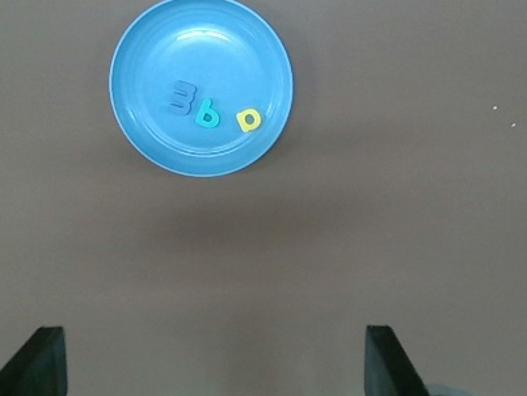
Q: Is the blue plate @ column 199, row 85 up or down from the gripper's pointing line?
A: up
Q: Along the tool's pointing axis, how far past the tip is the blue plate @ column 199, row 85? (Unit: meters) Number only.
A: 0.412
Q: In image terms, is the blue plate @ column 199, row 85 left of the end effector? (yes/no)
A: yes
